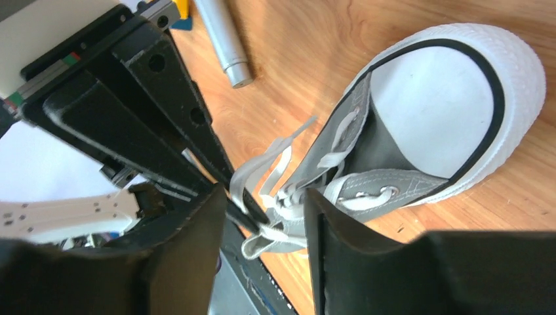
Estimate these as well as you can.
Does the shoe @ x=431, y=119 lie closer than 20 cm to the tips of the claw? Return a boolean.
true
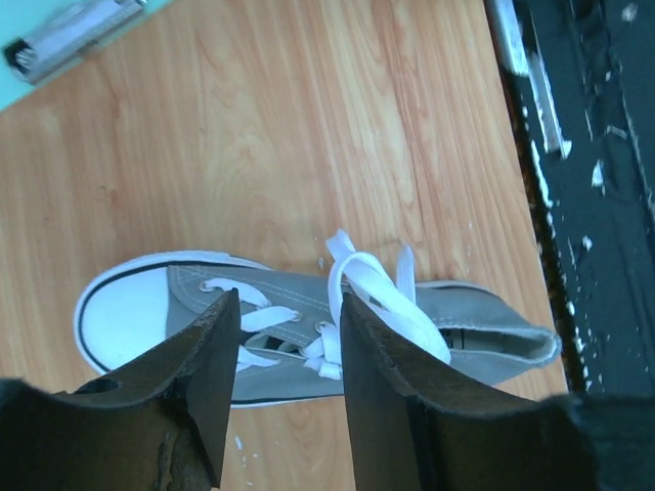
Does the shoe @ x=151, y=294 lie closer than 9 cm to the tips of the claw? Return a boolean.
false
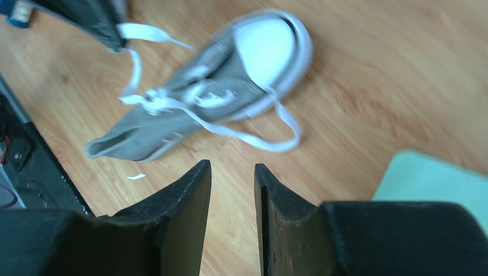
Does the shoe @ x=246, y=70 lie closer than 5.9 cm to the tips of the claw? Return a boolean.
false
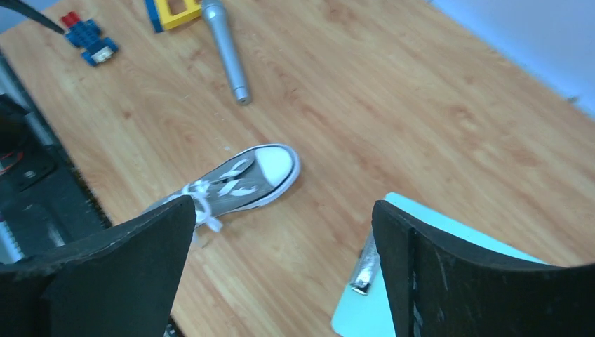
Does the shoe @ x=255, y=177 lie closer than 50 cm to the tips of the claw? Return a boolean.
true
